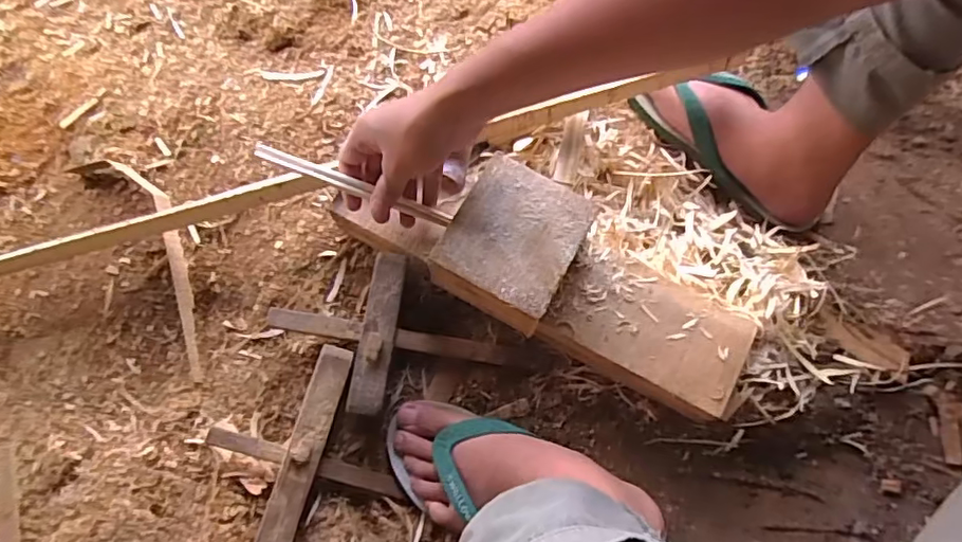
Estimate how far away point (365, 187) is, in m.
0.52
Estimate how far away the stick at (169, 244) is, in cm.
60.8
